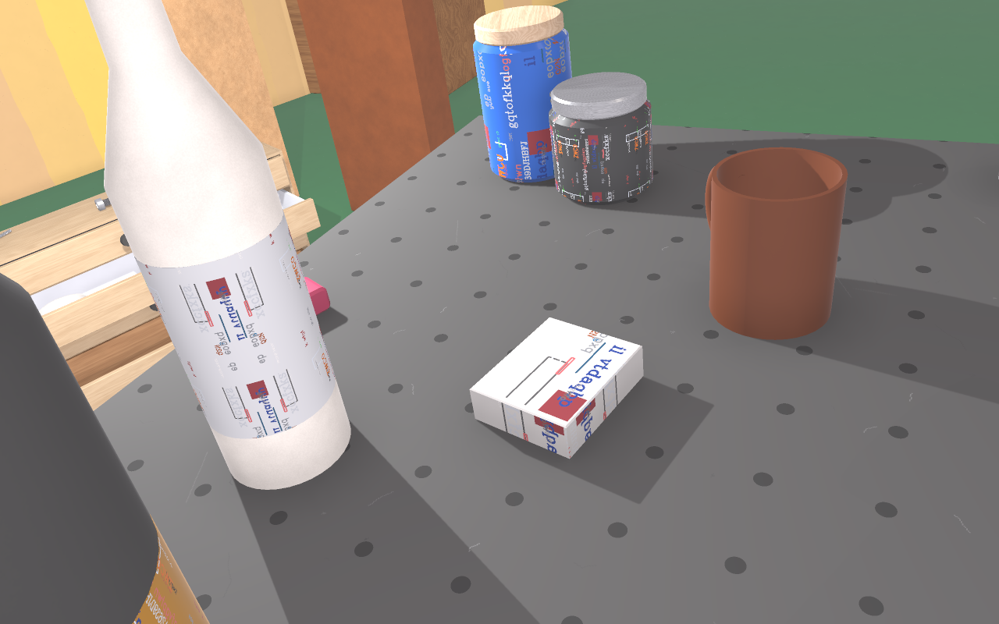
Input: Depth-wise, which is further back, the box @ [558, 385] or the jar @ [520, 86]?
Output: jar
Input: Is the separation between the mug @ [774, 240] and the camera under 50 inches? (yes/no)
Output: yes
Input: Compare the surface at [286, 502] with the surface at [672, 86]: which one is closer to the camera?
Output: surface at [286, 502]
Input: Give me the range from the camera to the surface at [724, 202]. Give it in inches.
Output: 18.9
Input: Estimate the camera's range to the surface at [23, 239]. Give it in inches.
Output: 62.3
